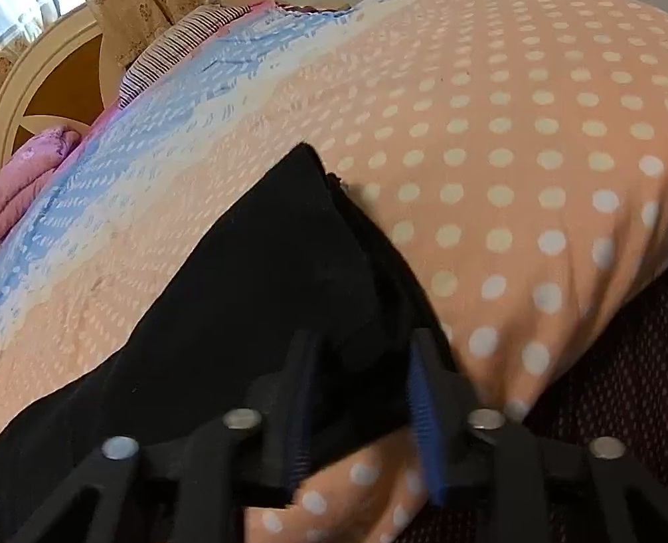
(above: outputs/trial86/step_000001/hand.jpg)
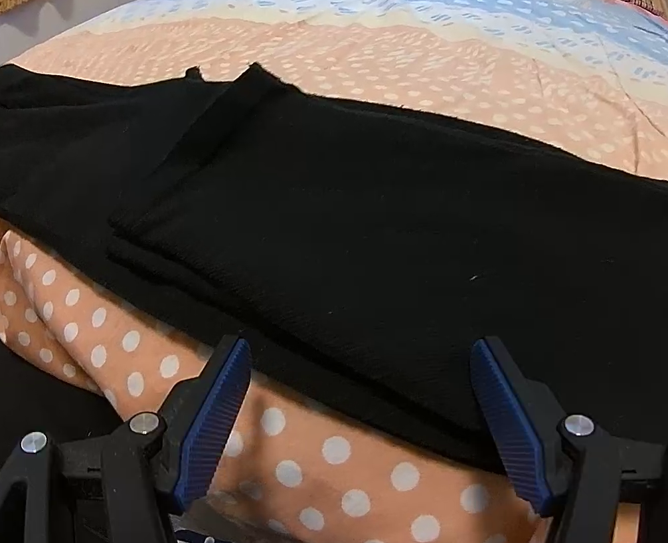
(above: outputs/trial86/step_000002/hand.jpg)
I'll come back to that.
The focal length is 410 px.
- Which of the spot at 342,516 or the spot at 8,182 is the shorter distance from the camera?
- The spot at 342,516, it seems.
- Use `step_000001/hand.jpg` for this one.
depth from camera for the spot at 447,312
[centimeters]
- 12.8cm from the camera.
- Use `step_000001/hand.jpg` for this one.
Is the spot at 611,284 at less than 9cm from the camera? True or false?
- false
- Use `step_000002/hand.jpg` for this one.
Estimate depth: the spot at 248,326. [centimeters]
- Estimated at 14.7cm.
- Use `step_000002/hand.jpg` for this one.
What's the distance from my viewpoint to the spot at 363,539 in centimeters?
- 11.2cm, roughly.
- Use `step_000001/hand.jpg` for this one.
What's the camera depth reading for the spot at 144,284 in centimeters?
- Approximately 30.5cm.
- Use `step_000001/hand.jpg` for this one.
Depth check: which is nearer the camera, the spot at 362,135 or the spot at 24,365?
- Looks like the spot at 362,135.
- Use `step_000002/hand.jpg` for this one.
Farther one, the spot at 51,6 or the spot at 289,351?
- The farther one is the spot at 51,6.
